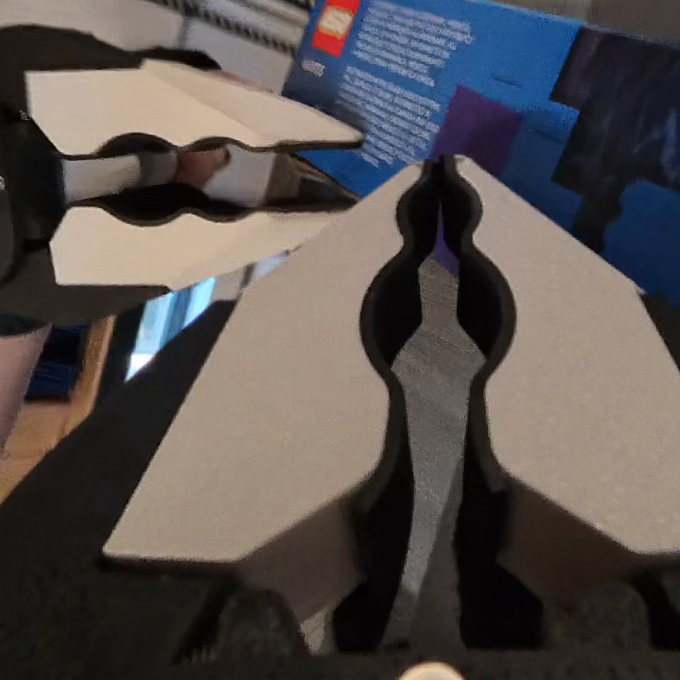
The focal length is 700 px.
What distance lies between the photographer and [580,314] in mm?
90

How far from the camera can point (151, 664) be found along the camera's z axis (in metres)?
0.06

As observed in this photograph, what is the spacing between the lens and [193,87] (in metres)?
0.19

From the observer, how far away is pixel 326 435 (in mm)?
80

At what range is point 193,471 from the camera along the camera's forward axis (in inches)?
3.10

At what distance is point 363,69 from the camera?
0.628 ft
